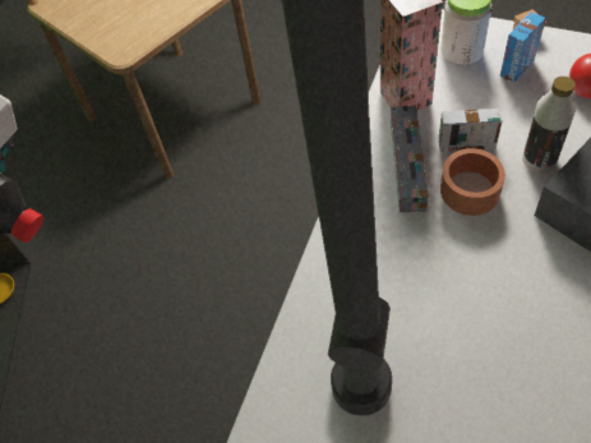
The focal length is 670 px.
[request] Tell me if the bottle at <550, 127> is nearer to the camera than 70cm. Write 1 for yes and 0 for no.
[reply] 0
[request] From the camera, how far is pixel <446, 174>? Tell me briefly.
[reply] About 101.1cm from the camera.
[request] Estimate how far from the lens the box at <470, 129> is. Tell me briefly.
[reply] That's 104.9cm.
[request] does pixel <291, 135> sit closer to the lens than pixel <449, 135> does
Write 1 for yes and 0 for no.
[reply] 0
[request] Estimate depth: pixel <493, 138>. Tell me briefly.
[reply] Somewhere near 106.6cm.
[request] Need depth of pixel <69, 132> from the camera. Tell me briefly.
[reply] 217.2cm or so.
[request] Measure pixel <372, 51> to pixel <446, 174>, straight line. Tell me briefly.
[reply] Straight line: 134.5cm.
